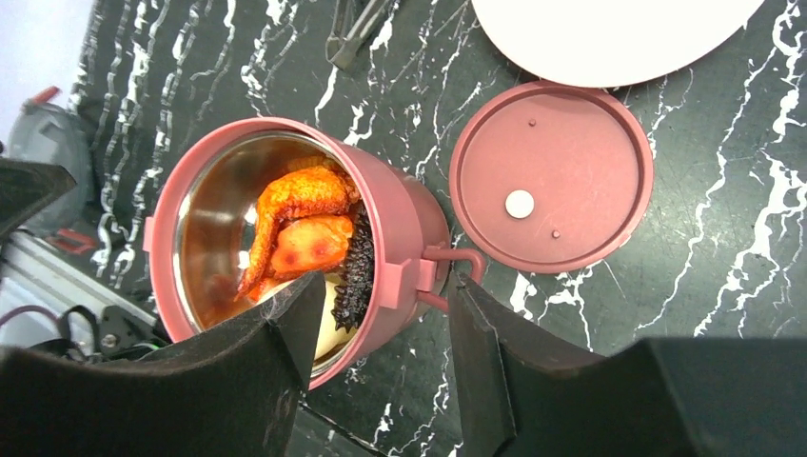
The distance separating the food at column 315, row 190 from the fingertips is 11.1cm.
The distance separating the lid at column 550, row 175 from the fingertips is 21.4cm.
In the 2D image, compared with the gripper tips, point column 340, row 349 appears lower.
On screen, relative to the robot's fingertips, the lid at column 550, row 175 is higher.
